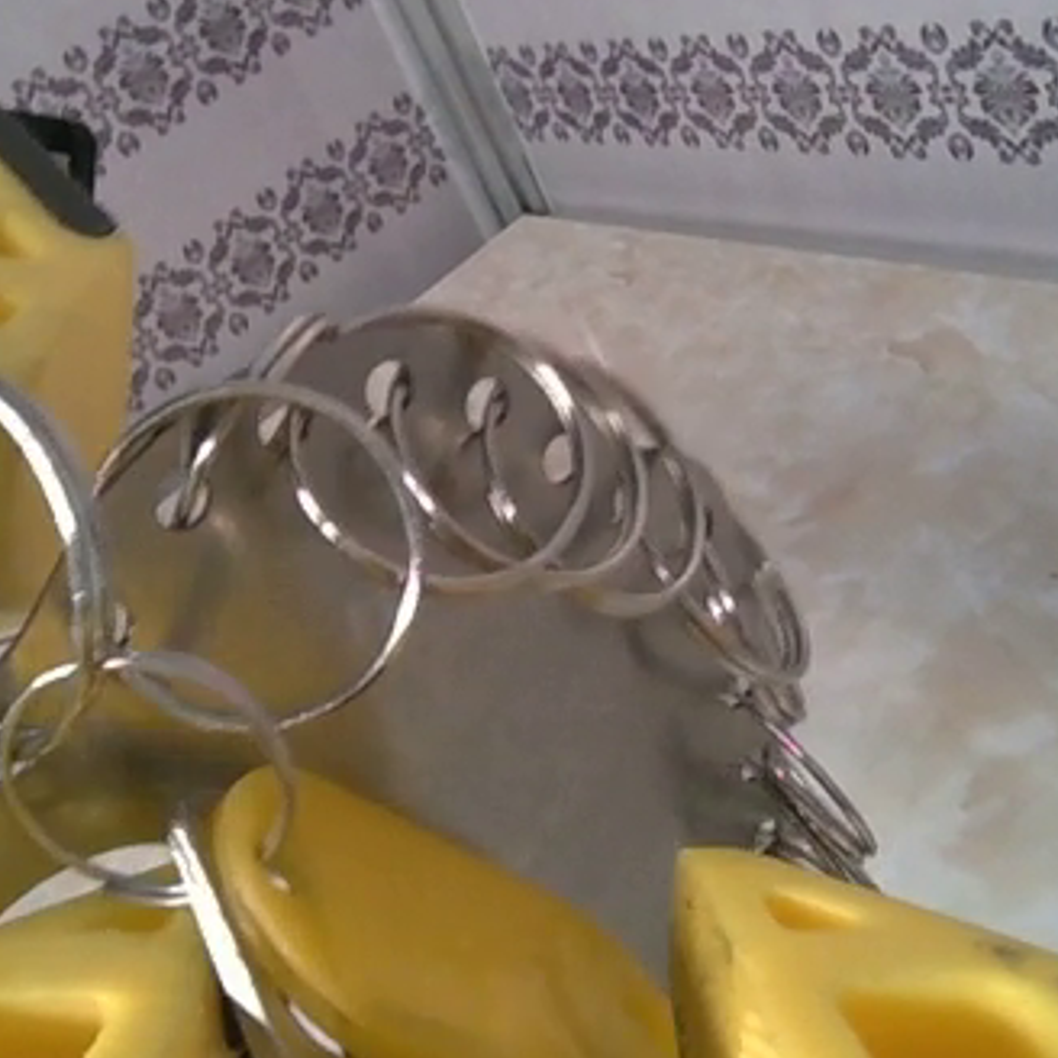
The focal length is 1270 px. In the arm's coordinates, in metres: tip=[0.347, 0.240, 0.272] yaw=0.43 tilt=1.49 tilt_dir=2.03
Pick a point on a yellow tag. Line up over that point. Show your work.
Yellow tag: at (437, 966)
Going straight down, the gripper lands at: (478, 915)
Error right in the picture ~ -0.002 m
Error up in the picture ~ -0.005 m
Picture right, in the arm's axes = (cos(yaw), sin(yaw)) = (cos(0.43), sin(0.43)) = (0.909, 0.417)
Picture up, in the arm's axes = (-sin(yaw), cos(yaw)) = (-0.417, 0.909)
Move = error right * picture right + error up * picture up = -0.002 * (0.909, 0.417) + (-0.005) * (-0.417, 0.909) = (0.000, -0.005) m
Goal = tip + move = (0.347, 0.240) + (0.000, -0.005) = (0.347, 0.235) m
Length of the move = sqrt(0.000**2 + (-0.005)**2) = 0.005 m
Lined up to begin with (within 0.02 m)? 0.005 < 0.02, so yes
